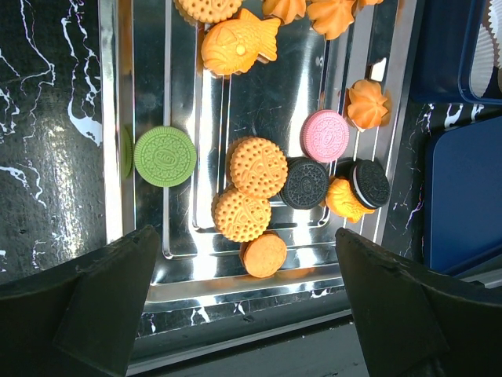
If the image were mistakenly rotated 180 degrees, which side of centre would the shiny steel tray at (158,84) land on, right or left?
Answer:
Right
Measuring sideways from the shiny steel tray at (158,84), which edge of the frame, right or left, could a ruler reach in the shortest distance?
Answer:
Left
